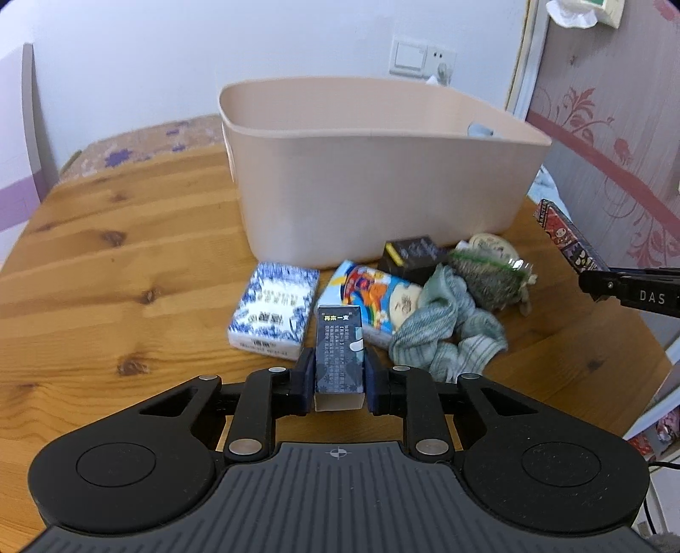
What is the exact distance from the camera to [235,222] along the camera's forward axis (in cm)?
29.5

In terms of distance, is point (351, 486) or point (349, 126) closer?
point (351, 486)

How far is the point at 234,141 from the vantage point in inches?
6.65

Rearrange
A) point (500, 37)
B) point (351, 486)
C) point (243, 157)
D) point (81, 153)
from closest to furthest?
point (351, 486)
point (243, 157)
point (81, 153)
point (500, 37)

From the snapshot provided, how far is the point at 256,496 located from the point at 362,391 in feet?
0.282

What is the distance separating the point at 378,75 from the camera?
60.2cm

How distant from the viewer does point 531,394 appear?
187 millimetres

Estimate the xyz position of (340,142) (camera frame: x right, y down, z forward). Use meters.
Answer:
(0.000, -0.077, 0.165)

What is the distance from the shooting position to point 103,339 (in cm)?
18.9

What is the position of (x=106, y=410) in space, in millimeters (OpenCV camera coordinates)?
(-152, 85, 153)

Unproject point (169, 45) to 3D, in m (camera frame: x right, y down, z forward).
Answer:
(-0.327, -0.453, 0.421)

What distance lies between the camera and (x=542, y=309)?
246 millimetres

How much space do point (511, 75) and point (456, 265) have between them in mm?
825

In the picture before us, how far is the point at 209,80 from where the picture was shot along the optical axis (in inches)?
19.93

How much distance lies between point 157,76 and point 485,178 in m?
0.620

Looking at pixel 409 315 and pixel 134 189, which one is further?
pixel 134 189

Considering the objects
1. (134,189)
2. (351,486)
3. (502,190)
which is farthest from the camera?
(134,189)

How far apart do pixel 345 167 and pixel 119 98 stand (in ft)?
1.993

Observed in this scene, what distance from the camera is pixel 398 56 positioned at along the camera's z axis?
57.5 cm

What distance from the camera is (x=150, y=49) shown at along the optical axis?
0.408 metres

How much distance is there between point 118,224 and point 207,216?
0.111 metres

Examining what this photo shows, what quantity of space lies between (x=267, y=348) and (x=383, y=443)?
5.44 inches

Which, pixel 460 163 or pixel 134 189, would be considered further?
pixel 134 189
